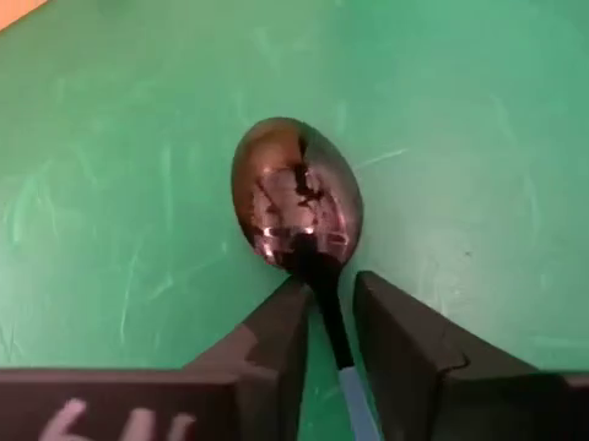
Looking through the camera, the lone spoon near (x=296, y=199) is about 4 in away.
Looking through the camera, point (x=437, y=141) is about 4 in away.
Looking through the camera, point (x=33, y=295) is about 4 in away.
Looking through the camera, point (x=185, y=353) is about 4 in away.
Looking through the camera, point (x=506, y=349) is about 4 in away.
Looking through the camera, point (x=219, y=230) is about 4 in away.
